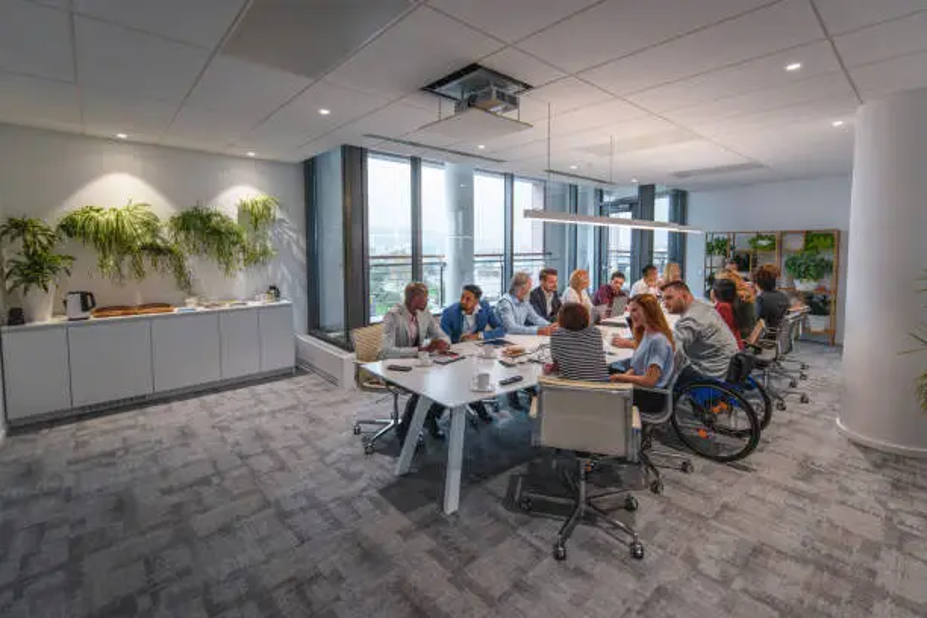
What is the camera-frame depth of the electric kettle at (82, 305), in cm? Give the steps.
Edges: (65, 305), (96, 305)
Physical size across the line of sight: about 30.2 cm
Size in pixels = 96 - 65 = 31 px
Focal length: about 480 px
Distance = focal length * physical size / size in pixels = 480 * 30.2 / 31 = 467.6 cm
